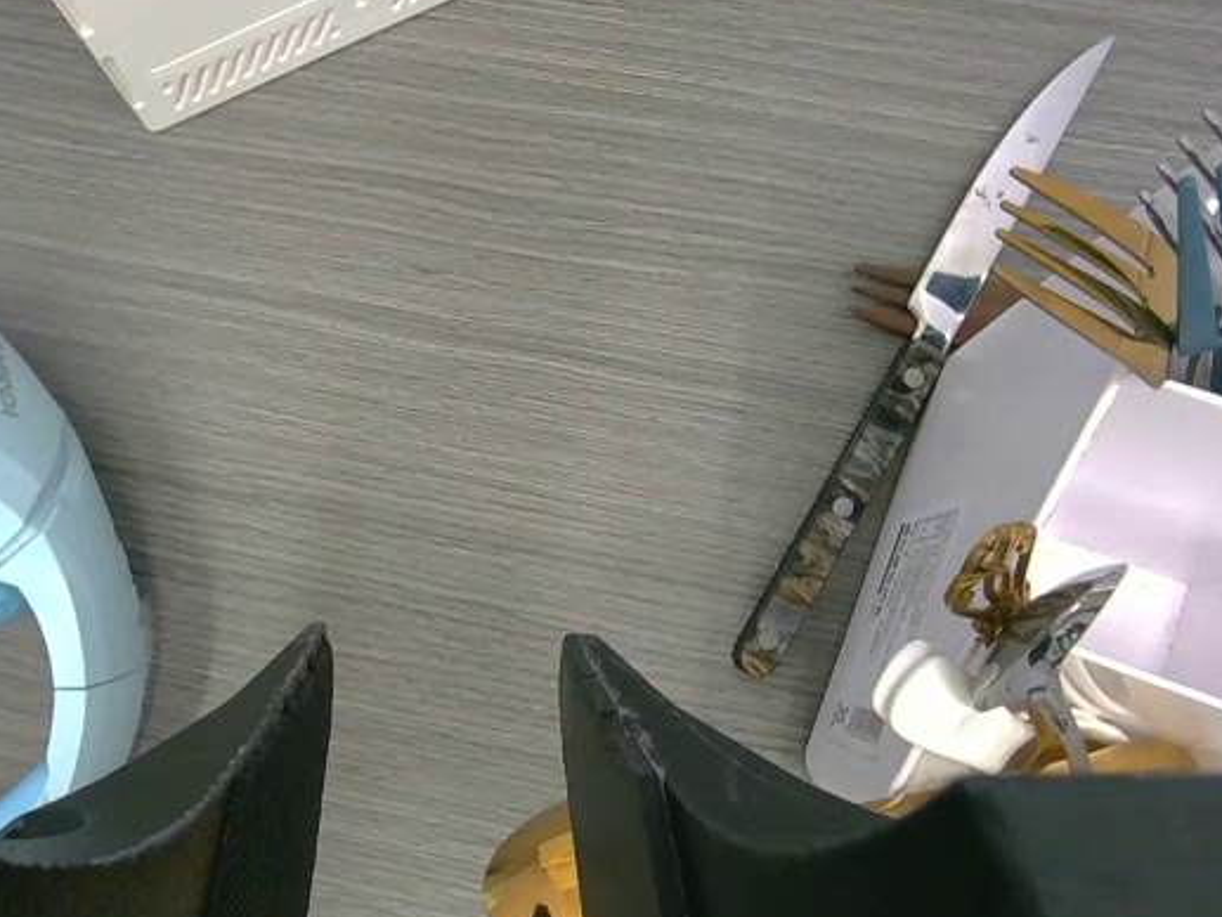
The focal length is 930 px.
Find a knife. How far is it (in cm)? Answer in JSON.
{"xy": [970, 246], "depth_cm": 28.9}
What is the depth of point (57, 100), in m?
0.318
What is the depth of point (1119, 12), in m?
0.300
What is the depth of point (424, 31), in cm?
31.4
